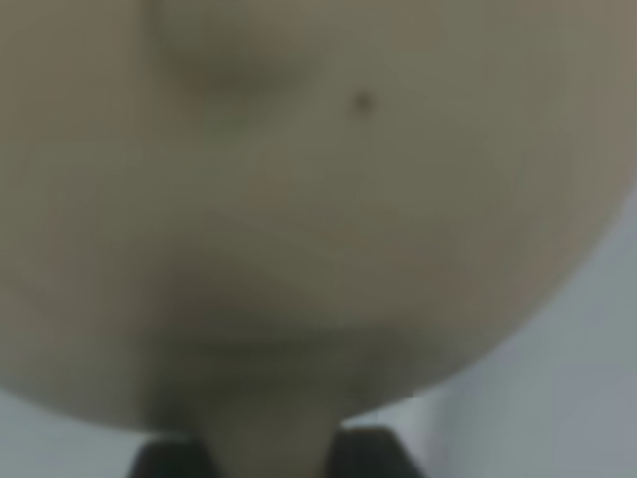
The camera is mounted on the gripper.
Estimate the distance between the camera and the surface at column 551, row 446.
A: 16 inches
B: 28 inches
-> A: 16 inches
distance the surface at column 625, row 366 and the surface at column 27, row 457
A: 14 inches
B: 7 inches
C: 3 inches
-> B: 7 inches
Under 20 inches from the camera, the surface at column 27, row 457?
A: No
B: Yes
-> B: Yes
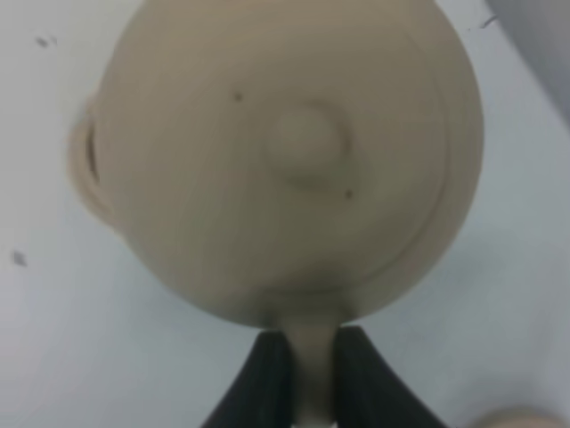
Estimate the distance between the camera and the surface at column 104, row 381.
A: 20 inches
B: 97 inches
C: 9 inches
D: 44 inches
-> C: 9 inches
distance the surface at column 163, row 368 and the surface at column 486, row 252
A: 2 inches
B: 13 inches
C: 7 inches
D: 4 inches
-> C: 7 inches
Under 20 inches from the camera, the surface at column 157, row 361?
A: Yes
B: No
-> A: Yes
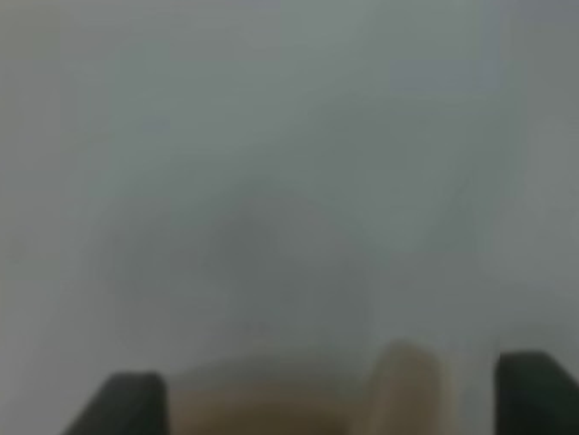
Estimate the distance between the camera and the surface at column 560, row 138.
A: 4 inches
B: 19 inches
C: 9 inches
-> C: 9 inches
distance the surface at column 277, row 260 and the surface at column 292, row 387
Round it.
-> 1 inch.
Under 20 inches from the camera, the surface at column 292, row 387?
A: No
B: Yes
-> B: Yes
